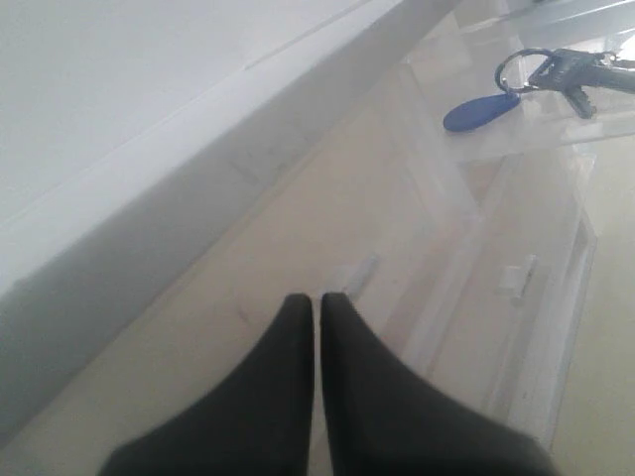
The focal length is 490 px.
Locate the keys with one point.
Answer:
(575, 67)

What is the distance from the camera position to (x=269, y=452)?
54 mm

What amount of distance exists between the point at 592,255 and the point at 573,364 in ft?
0.329

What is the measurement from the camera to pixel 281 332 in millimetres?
94

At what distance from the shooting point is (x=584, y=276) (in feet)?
1.148

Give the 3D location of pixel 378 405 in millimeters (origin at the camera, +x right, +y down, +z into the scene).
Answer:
(9, 26, 67)

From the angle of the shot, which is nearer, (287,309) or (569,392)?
(287,309)

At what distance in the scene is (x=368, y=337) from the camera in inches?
3.64

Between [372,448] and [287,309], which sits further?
[287,309]

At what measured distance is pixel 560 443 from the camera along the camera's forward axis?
26.2 centimetres

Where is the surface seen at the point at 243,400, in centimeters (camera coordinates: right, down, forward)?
(-1.0, 2.6, 7.0)

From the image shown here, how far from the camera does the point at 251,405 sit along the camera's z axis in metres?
0.068

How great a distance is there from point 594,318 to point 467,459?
0.315 metres

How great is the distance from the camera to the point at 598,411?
0.874 feet

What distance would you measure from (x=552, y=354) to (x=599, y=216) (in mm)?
146

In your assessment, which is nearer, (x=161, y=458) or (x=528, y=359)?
(x=161, y=458)

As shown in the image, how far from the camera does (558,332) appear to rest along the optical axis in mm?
316
